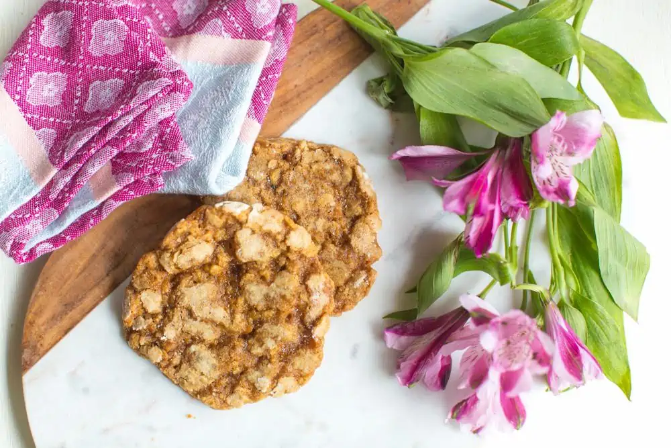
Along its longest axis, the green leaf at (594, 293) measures 3.6 inches.
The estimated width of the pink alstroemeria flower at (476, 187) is 2.3 inches.
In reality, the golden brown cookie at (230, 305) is 3.6 inches wide.
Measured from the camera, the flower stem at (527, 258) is 16.2 inches away.
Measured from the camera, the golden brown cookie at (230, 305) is 15.5 inches away.
